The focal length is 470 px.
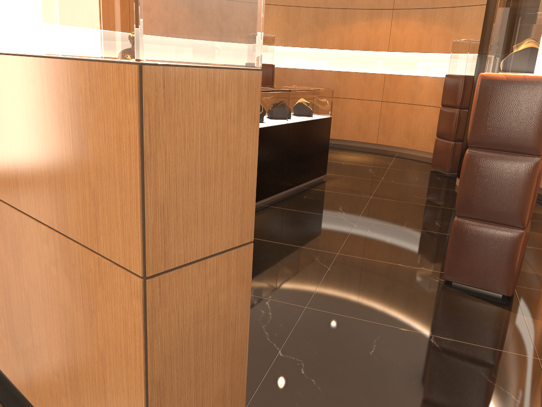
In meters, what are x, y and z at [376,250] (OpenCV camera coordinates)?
(0.90, 0.40, 4.03)

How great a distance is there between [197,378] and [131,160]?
2.29 feet

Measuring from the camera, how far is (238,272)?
1438mm

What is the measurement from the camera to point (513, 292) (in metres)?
3.24

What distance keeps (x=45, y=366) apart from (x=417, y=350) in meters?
1.87

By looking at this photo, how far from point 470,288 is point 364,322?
1.04 m

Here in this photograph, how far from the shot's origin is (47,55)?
1301 millimetres

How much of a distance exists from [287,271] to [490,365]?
150 centimetres

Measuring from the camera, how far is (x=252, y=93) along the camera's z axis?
1310 millimetres

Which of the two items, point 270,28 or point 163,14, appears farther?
point 270,28

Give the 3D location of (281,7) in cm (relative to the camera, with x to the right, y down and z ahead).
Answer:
(20, -378, 907)

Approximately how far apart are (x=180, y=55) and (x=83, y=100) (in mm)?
299

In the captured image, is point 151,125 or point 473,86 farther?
point 473,86

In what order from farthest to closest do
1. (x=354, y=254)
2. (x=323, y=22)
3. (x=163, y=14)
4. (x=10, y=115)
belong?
1. (x=323, y=22)
2. (x=354, y=254)
3. (x=10, y=115)
4. (x=163, y=14)

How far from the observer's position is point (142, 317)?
47.4 inches

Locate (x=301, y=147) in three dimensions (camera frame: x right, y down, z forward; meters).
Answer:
(0.37, -0.68, 5.74)

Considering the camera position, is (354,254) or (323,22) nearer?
(354,254)

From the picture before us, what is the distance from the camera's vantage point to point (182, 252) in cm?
124

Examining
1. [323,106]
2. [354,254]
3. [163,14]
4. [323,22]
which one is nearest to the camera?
[163,14]

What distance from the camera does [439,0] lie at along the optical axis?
26.6ft

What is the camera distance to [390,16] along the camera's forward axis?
8705 millimetres

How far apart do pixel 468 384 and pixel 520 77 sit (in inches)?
73.5

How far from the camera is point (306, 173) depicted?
6.01 metres
